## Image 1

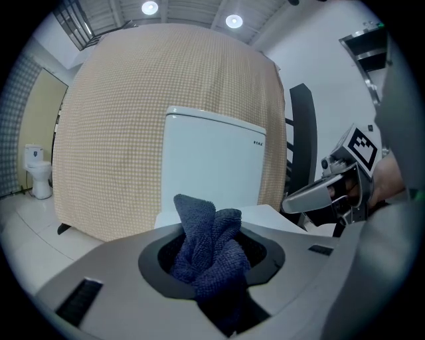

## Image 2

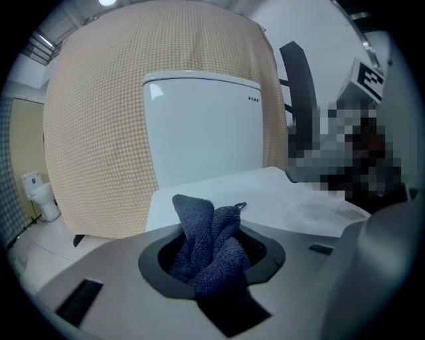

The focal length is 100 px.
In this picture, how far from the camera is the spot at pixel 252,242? Around 6.3cm
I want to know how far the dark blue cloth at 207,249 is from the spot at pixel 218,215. Around 2.8cm
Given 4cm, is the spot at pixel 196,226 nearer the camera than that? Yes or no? No
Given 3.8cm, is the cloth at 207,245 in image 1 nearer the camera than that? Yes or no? No
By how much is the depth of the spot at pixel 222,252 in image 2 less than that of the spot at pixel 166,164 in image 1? 19.4cm
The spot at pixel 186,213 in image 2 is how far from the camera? Around 8.2cm
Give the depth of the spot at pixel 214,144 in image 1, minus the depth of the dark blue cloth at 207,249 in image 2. 21.8cm
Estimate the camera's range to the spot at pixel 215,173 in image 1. Around 28.3cm
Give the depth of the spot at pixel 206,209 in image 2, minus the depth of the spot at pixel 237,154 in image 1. -22.2cm
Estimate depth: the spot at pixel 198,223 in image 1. Around 8.3cm
